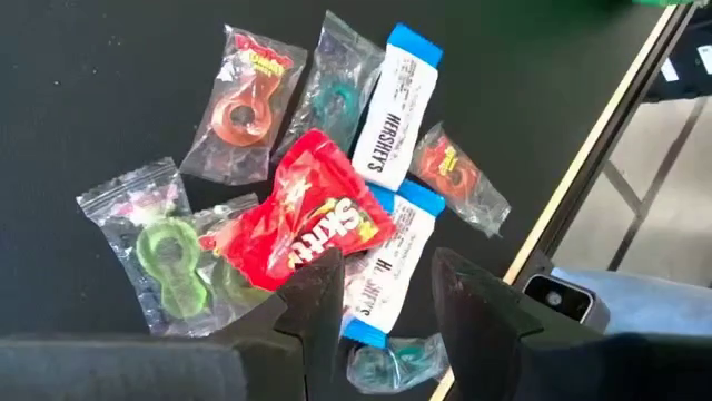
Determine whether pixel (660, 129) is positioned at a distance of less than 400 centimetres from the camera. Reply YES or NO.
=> YES.
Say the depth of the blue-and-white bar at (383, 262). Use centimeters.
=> 19.7
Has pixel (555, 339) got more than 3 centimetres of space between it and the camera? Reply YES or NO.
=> YES.
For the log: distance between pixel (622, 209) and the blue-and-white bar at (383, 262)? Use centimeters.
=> 202.9
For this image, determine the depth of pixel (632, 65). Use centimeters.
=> 28.0
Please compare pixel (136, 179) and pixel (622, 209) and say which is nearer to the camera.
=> pixel (136, 179)
